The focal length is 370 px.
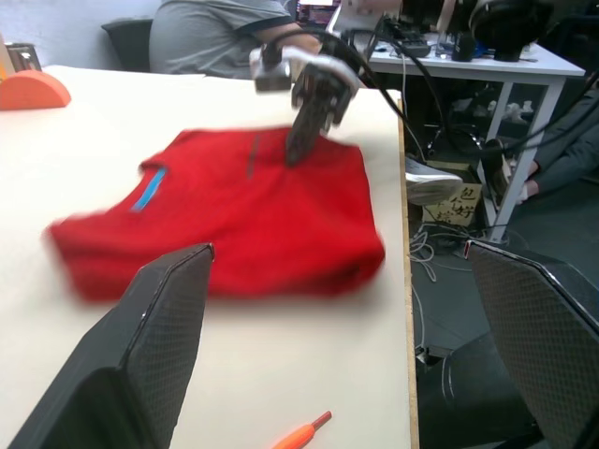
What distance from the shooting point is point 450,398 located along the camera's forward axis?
0.361 m

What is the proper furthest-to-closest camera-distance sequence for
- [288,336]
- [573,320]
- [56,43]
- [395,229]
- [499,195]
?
[499,195] → [56,43] → [395,229] → [288,336] → [573,320]

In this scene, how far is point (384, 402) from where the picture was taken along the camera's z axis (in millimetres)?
183

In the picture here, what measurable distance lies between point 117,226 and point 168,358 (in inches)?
9.40

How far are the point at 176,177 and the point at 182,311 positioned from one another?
0.290 metres

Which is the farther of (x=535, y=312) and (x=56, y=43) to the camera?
(x=56, y=43)

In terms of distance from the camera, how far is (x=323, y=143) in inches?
15.49

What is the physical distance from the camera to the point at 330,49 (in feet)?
1.133

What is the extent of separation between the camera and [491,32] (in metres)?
0.316

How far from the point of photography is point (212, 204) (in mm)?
308

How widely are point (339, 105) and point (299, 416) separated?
0.271 m

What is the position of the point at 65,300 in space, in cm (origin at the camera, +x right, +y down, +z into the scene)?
(-14.6, 4.8, 23.1)

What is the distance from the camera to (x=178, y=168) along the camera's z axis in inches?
14.10

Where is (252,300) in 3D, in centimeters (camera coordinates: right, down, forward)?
(-2.8, 4.8, 23.1)

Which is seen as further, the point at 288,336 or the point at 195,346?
the point at 288,336

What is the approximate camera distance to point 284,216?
29.4 centimetres

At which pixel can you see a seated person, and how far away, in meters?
[226,32], 0.962 meters

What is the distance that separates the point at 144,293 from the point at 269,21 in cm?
100.0
